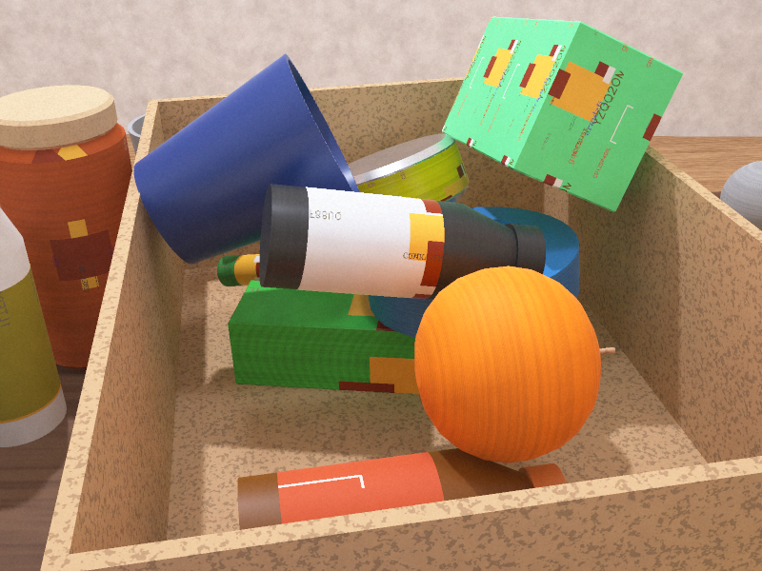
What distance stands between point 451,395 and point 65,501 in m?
0.140

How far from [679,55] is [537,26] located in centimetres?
262.8

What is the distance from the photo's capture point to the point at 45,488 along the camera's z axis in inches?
15.57

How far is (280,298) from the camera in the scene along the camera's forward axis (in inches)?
18.07

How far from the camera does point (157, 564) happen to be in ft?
0.657

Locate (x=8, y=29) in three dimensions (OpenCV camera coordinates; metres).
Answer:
(-1.299, -0.894, 2.945)

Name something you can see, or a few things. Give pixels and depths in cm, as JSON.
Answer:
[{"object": "bottle", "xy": [383, 243], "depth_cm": 34.8}, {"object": "jar", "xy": [65, 202], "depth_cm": 42.4}]

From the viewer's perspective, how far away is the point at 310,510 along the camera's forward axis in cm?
30.6

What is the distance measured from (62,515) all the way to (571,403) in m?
0.174

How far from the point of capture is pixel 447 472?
31.9 cm

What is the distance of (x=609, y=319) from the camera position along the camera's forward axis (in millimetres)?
492

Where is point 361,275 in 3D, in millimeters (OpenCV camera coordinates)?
(-8, -4, 351)

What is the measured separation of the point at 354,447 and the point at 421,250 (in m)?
0.114

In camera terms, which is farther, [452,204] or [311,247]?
[452,204]

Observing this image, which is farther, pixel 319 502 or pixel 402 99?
pixel 402 99

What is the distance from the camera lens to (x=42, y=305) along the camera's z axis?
0.456 metres

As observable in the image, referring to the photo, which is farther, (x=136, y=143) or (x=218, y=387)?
(x=136, y=143)

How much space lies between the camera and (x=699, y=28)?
2.758m
